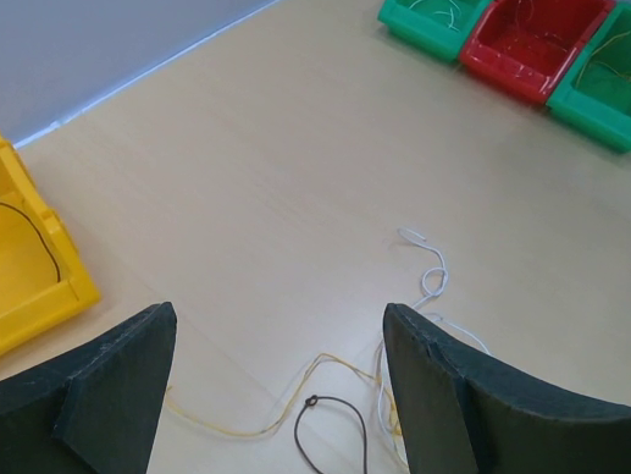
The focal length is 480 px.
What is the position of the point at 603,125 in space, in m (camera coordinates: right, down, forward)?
(0.329, -0.127, 0.561)

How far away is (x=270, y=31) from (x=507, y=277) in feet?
1.42

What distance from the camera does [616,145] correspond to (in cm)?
57.3

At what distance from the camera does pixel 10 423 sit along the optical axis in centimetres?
6.1

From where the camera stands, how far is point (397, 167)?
52.7cm

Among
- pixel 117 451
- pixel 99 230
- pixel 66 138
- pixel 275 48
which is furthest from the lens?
pixel 275 48

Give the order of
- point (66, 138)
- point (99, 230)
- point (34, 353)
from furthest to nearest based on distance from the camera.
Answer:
point (66, 138), point (99, 230), point (34, 353)

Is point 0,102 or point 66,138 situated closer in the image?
point 0,102

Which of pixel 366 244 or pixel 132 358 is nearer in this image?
pixel 132 358

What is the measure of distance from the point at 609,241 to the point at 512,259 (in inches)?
4.64

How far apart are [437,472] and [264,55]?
1.950 feet

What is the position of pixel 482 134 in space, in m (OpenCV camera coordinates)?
(0.196, -0.119, 0.575)

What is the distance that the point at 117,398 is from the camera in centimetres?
9.8

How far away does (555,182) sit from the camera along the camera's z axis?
1.784ft

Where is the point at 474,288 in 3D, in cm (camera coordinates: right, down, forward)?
(14.8, 4.9, 45.0)

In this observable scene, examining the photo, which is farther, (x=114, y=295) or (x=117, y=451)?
(x=114, y=295)

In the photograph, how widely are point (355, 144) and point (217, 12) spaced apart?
26.1cm

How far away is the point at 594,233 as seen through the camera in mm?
508

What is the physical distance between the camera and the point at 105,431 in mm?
91

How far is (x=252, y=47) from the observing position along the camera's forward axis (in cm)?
61.8

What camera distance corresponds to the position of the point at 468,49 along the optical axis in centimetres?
60.2

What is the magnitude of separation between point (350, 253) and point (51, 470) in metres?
0.39

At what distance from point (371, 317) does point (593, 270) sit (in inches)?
9.36
